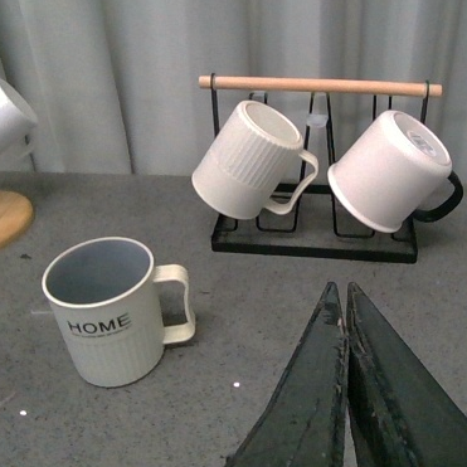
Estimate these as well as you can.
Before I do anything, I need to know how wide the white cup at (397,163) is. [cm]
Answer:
Approx. 11.2 cm
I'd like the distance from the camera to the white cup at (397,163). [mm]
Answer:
Approx. 452 mm
